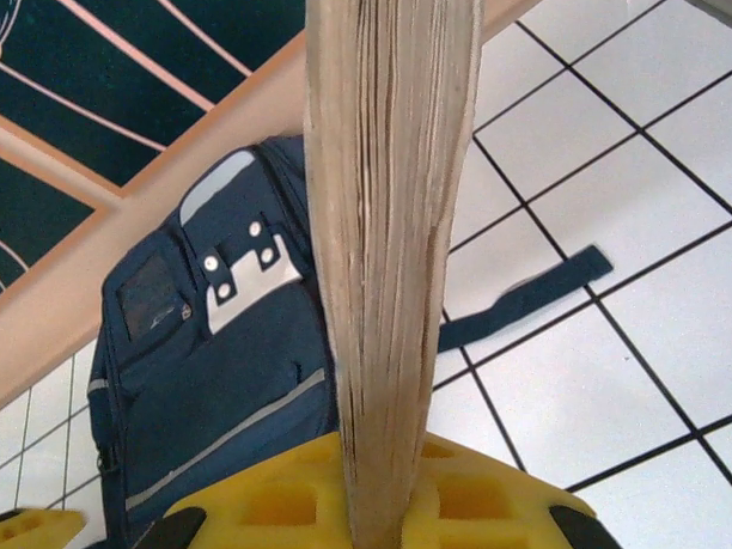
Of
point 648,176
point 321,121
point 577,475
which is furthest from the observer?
point 648,176

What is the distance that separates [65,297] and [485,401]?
57.2 cm

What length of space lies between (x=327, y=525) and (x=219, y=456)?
1.127 feet

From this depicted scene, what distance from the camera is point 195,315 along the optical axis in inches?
18.50

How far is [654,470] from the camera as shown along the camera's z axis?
0.272 metres

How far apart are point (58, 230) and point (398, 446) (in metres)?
0.613

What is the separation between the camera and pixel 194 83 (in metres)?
0.474

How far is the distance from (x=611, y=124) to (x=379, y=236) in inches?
15.32

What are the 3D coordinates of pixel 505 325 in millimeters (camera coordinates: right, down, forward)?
(105, 39, 355)

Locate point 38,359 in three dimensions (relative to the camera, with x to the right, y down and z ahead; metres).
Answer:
(-0.488, 0.127, 0.691)

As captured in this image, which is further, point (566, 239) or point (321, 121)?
point (566, 239)

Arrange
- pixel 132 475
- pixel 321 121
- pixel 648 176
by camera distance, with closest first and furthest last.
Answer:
pixel 321 121, pixel 648 176, pixel 132 475

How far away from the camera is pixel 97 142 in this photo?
48.9cm

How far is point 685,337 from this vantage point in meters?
0.292

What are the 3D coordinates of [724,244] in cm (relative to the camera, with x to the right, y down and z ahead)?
(23.0, -1.9, 30.3)

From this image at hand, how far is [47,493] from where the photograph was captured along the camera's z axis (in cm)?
56.0

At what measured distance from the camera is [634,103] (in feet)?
1.234

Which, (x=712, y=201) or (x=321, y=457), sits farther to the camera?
(x=712, y=201)

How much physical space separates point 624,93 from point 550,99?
59 mm

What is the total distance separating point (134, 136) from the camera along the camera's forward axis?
1.627 ft

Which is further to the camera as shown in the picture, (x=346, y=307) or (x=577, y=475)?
(x=577, y=475)

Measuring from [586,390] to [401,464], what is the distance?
0.286 meters

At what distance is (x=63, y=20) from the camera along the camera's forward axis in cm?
40.3
